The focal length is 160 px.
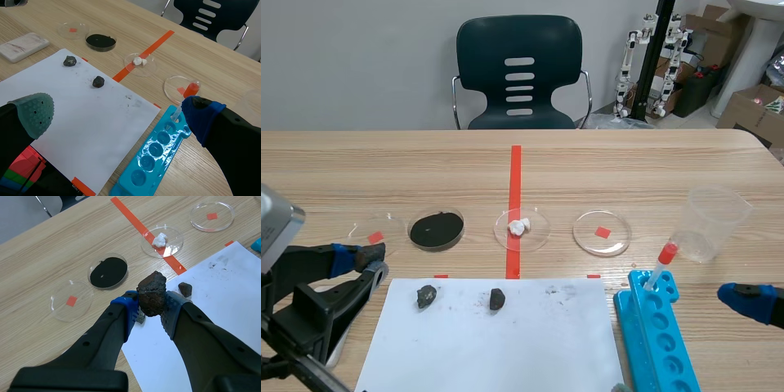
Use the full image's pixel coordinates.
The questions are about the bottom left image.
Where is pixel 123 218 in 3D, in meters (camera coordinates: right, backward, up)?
(-0.022, -0.402, 0.198)

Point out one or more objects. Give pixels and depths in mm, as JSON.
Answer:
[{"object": "mineral", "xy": [152, 292], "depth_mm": 122}]

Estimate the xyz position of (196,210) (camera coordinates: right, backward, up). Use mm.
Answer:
(149, -365, 198)

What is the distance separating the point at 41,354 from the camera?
11.23 inches

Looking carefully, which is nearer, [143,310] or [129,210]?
[143,310]

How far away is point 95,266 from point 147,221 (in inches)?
6.49

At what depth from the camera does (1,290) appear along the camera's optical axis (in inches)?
14.66

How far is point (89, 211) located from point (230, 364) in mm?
485

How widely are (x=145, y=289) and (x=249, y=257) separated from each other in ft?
0.88

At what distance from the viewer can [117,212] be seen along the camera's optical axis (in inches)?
16.36

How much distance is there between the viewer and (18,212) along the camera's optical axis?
2.620 feet

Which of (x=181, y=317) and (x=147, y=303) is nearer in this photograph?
(x=181, y=317)

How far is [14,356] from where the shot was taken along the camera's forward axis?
0.962 feet

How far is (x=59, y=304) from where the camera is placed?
1.065 ft

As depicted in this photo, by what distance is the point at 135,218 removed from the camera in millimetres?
395

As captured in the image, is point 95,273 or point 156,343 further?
point 95,273

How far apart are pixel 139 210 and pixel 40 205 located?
696 millimetres

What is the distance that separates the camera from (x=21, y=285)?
368mm
